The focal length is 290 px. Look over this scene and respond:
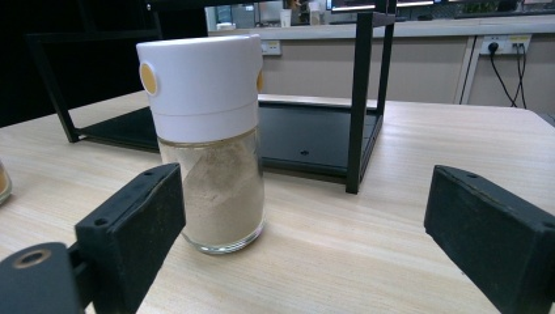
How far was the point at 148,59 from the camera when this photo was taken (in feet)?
0.540

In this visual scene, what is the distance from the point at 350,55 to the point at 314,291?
1.540m

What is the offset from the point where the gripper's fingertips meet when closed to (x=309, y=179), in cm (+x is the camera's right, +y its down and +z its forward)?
(3.1, 2.1, 23.4)

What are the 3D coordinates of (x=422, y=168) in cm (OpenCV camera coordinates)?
(18.4, 1.4, 36.0)

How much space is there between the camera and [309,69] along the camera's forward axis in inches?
66.15

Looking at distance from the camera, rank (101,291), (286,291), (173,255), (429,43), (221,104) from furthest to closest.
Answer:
(429,43), (173,255), (286,291), (221,104), (101,291)

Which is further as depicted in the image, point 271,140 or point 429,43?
point 429,43

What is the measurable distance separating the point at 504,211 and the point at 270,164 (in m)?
0.303

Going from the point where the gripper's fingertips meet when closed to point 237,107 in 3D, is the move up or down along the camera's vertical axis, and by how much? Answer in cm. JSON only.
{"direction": "up", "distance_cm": 3.8}

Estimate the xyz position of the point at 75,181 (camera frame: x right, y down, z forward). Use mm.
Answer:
(-259, 31, 362)

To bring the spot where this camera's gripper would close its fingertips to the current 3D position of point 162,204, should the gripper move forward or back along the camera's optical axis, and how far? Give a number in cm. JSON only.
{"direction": "back", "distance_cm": 3.0}

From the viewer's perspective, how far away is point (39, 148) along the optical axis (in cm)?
46.9

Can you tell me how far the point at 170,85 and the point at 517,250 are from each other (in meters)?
0.170

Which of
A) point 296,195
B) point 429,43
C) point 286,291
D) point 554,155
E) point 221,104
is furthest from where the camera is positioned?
point 429,43

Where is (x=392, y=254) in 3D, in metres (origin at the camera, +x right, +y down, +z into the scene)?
(0.093, 0.079, 0.230)

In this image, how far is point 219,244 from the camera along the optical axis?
0.735 ft

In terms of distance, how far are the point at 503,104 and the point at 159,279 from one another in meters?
1.660

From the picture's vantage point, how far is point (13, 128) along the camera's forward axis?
0.571 meters

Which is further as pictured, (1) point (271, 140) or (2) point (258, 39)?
(1) point (271, 140)

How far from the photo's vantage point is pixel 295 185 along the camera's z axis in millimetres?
335

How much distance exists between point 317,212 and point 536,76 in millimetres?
1509

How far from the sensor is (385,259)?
8.88 inches

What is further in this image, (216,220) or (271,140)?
(271,140)

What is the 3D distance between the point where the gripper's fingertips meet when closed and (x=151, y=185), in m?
0.055

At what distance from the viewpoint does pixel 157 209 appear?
7.9cm

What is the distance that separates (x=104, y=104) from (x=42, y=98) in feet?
1.702

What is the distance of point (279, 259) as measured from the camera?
9.04 inches
